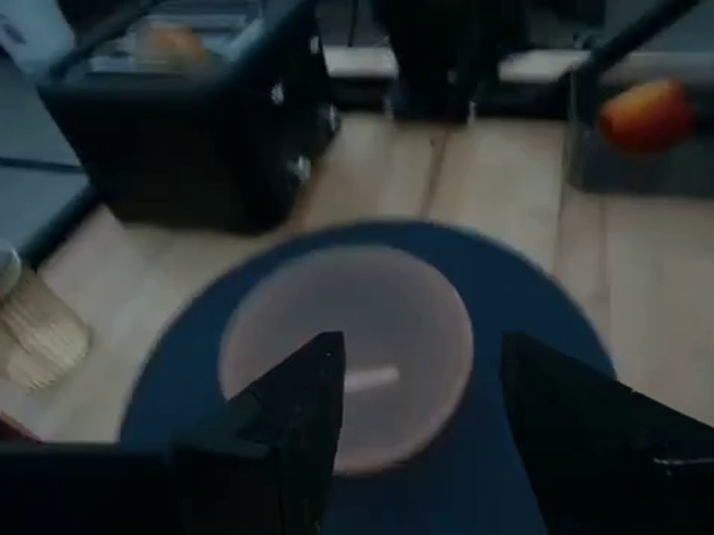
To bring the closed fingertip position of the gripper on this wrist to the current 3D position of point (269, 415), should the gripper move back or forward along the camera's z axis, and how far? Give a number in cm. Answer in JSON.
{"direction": "back", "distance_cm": 4.2}

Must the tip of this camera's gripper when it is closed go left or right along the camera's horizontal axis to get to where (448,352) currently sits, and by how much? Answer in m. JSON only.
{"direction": "right", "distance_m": 0.049}

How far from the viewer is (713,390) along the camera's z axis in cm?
33.4

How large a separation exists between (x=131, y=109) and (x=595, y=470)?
46.3 centimetres

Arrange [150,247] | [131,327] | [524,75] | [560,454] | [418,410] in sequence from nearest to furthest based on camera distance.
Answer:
[560,454] → [418,410] → [131,327] → [150,247] → [524,75]

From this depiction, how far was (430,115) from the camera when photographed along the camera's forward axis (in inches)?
24.13

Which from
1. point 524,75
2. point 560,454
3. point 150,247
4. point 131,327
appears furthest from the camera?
point 524,75

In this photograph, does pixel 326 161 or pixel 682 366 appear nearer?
pixel 682 366

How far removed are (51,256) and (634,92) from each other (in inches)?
25.29

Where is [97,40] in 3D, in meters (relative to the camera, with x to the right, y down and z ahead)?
(-0.269, -0.236, 0.515)

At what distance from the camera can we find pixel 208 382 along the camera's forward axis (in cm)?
39.9

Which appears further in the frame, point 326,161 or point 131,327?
point 326,161

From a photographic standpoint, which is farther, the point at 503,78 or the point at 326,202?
the point at 503,78

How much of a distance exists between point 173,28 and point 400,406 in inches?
16.50

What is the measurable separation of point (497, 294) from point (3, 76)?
3.906m

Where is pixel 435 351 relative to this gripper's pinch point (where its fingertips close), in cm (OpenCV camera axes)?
(4.3, 4.4, 25.3)

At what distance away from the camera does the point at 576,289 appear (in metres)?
0.414

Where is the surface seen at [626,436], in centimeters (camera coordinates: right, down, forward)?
(3.5, 2.2, 6.0)

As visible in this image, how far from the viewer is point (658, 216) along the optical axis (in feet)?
1.503

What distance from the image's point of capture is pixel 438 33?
54.0cm

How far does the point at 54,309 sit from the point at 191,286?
0.373 ft

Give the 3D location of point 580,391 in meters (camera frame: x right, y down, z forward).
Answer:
(0.035, 0.019, 0.073)

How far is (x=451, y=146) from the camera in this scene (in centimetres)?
58.0

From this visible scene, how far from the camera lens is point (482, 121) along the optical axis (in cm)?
60.9

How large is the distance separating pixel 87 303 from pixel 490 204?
41.9 centimetres

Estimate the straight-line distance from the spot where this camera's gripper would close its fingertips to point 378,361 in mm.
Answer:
282

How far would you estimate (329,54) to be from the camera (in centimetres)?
76.7
